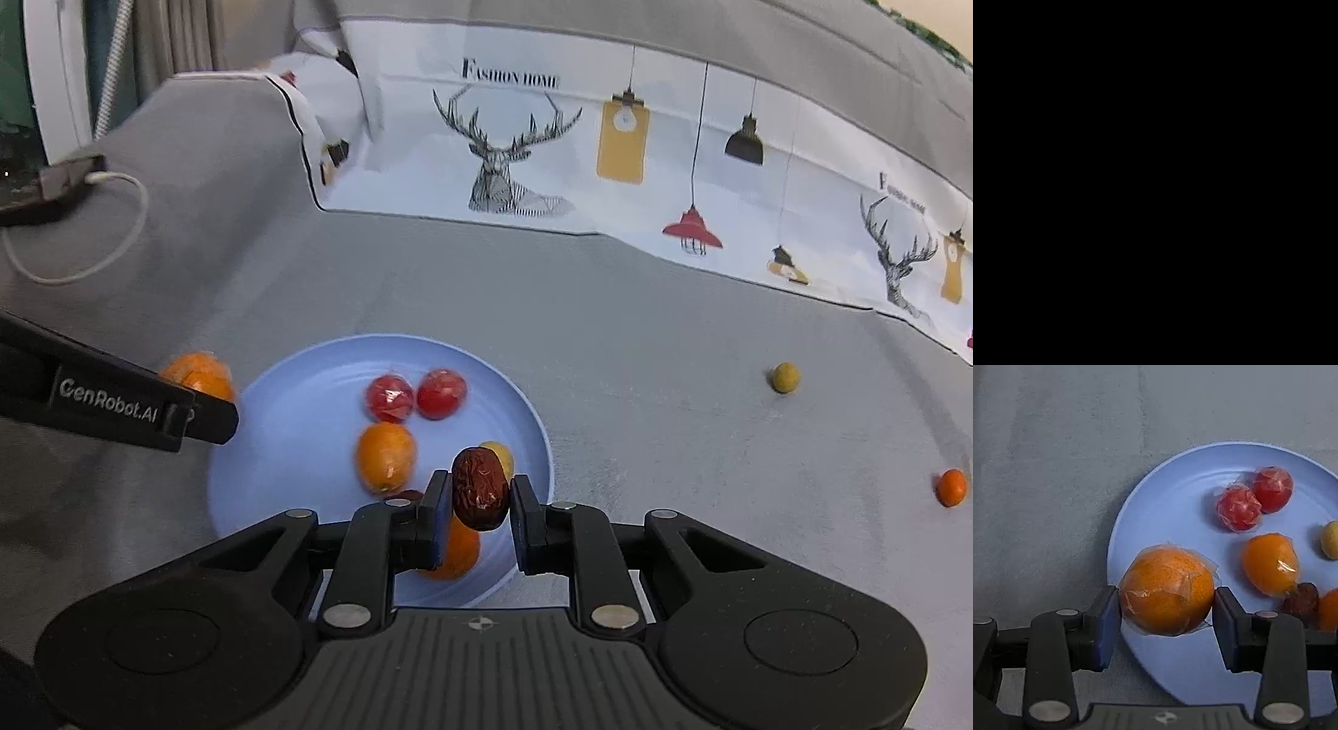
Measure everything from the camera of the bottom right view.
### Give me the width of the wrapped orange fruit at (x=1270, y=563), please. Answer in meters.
About 0.036 meters

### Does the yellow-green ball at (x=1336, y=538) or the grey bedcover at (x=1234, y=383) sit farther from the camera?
The grey bedcover

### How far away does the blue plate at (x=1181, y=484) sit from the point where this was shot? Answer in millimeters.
About 280 millimeters

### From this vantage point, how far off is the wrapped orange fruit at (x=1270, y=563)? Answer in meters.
About 0.239 meters

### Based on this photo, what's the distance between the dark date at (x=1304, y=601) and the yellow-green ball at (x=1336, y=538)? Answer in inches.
About 2.2 inches

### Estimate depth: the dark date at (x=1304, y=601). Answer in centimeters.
About 23.6 centimeters

